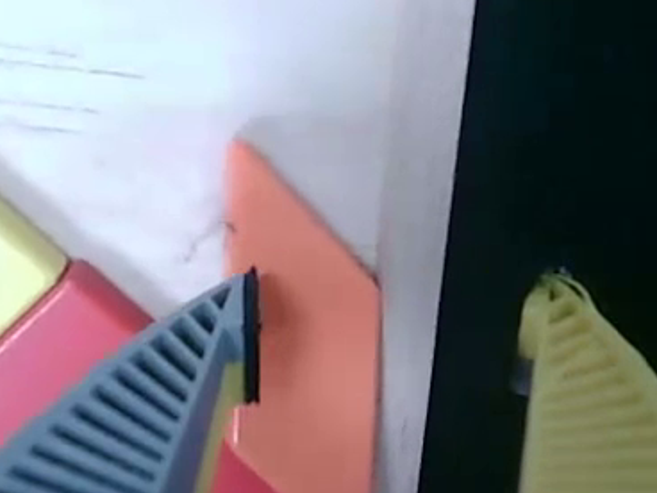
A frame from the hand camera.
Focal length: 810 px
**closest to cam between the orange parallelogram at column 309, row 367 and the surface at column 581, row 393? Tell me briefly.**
the surface at column 581, row 393

